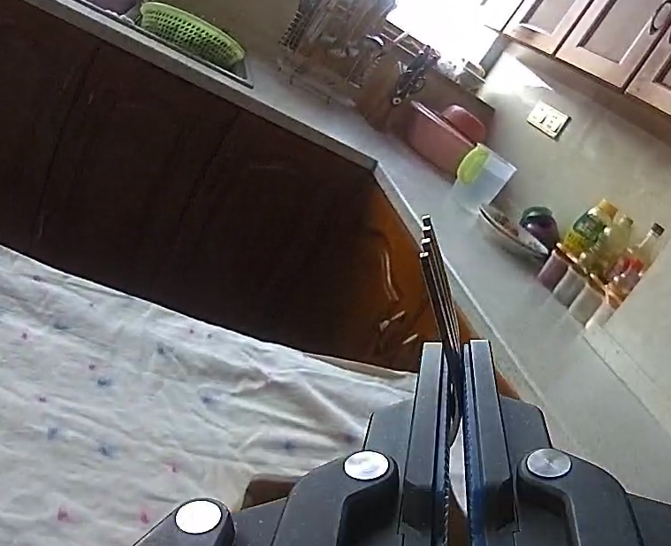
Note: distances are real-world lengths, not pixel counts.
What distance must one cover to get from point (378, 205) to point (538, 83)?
0.92m

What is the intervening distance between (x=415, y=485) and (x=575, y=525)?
1.06 inches

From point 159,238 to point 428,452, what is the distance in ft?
4.19

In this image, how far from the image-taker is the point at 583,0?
1206 millimetres

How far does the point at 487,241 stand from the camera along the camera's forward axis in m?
1.23

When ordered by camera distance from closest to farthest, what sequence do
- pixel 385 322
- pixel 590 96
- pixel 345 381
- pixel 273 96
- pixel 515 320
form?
1. pixel 345 381
2. pixel 515 320
3. pixel 385 322
4. pixel 273 96
5. pixel 590 96

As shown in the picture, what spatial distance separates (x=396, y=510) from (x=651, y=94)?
115.7cm

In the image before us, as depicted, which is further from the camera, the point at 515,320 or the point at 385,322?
the point at 385,322

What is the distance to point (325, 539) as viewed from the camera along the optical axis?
6.9 cm

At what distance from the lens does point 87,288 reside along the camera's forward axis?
0.47 m

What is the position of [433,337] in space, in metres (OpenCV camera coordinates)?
(0.166, 0.112, 0.921)

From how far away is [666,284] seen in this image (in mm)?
876

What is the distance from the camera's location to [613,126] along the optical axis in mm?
1366

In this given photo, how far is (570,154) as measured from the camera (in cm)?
148.4

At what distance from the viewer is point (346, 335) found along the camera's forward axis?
3.808 feet

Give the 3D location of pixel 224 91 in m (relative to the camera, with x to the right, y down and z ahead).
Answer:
(-0.252, -0.382, 1.123)

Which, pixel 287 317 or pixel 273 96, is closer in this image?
pixel 273 96
